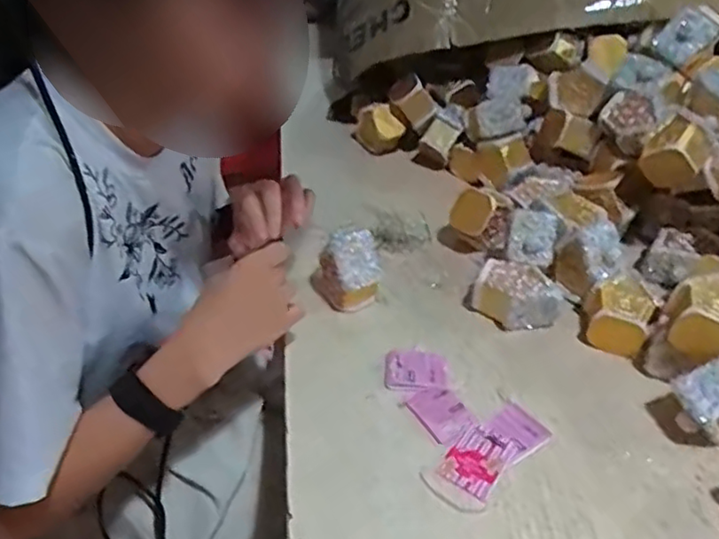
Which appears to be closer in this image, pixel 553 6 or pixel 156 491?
pixel 156 491

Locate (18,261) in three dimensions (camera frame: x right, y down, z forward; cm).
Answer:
(-25.0, -0.6, 47.1)

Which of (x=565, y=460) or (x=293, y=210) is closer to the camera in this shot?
(x=565, y=460)

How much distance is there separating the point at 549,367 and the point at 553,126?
361 mm

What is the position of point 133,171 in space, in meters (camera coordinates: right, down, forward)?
(-0.198, -0.086, 0.565)

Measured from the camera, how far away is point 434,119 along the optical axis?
2.898 ft

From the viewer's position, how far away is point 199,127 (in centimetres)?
53.0

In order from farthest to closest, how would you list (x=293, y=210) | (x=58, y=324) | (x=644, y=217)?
(x=644, y=217) > (x=293, y=210) > (x=58, y=324)

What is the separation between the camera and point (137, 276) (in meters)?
0.59

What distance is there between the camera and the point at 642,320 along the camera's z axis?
2.027ft

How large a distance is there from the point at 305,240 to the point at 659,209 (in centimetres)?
41.5

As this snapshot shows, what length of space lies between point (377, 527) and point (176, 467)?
27.0 cm

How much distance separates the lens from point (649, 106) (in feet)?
2.40

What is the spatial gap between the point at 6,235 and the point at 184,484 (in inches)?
13.52

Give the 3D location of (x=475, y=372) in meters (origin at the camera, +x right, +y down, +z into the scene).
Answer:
(0.110, 0.098, 0.618)

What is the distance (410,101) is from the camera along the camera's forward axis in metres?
0.90

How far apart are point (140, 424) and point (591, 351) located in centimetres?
43.1

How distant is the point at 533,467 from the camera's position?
1.773 feet

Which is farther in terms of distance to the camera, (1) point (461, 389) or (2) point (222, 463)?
(2) point (222, 463)

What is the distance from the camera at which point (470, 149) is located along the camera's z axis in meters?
0.87

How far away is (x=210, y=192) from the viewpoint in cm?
73.1

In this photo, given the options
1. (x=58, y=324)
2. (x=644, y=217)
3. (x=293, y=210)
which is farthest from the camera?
(x=644, y=217)

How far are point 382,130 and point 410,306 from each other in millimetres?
341
